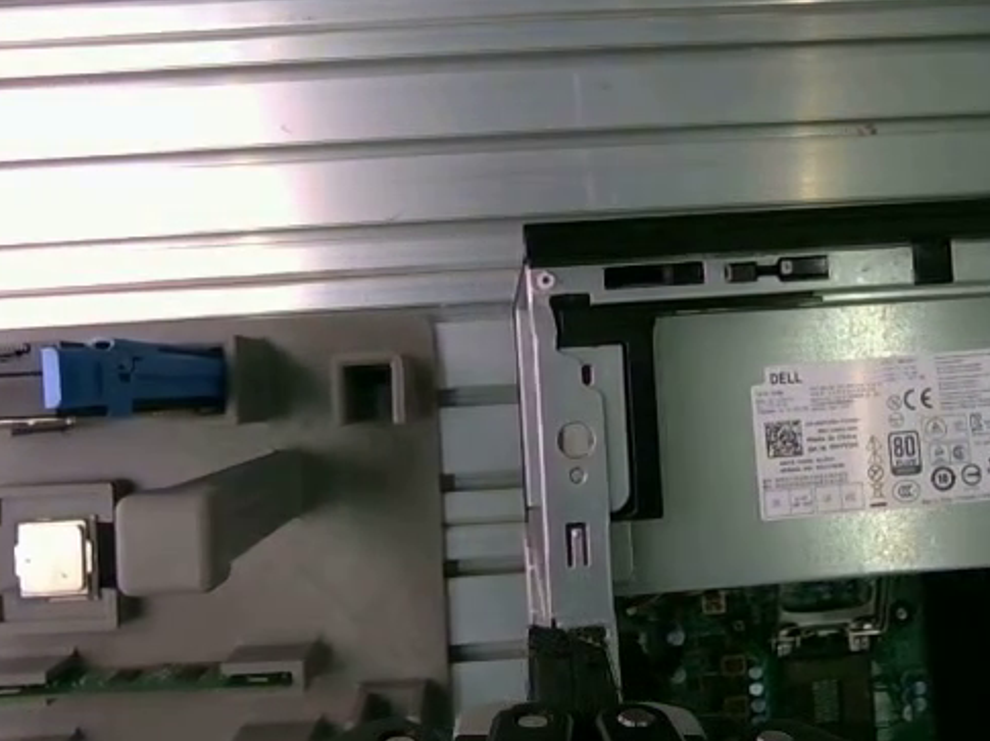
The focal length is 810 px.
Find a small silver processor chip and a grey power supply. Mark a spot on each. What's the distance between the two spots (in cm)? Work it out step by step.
Small silver processor chip: at (54, 560), depth ≈ 35.1 cm
Grey power supply: at (870, 435), depth ≈ 22.3 cm
Gap in the image plane ≈ 30.9 cm
Depth gap = 35.1 - 22.3 = 12.8 cm
Total distance = sqrt(gap in the image plane^2 + depth gap^2) = sqrt(30.9^2 + 12.8^2) = 33.4 cm
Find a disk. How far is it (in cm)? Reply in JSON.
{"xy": [113, 380], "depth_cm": 23.9}
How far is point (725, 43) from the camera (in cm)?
38.6
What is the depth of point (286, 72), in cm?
37.9
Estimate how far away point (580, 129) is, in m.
0.383
